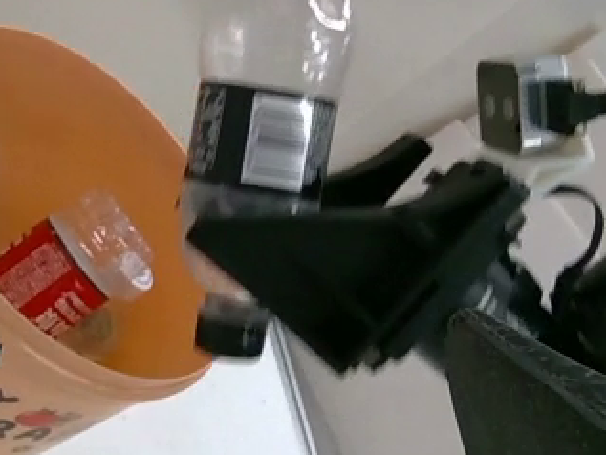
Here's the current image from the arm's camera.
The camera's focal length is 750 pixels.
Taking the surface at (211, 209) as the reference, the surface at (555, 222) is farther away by 65.3 cm.
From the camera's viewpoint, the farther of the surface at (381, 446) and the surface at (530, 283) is the surface at (381, 446).
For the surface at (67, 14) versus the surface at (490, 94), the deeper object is the surface at (67, 14).
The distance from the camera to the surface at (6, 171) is 50.6 cm.
